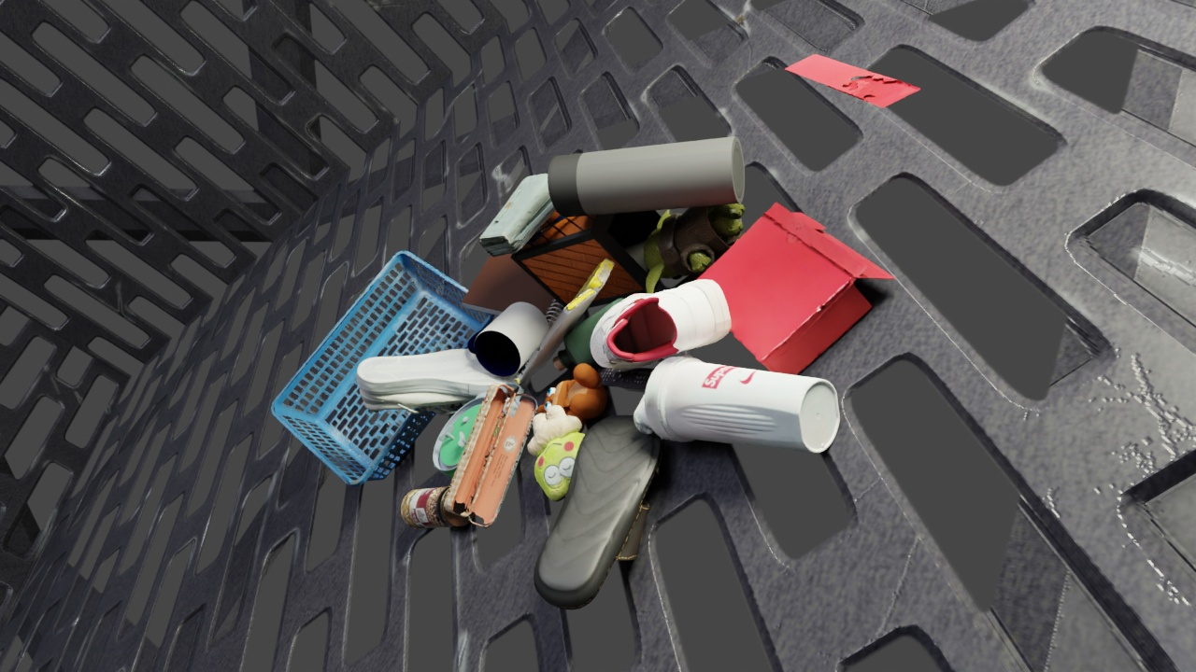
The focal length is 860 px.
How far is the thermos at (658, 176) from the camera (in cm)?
110.3
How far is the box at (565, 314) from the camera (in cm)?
120.3
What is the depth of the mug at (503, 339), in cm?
130.0
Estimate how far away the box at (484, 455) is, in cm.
114.0
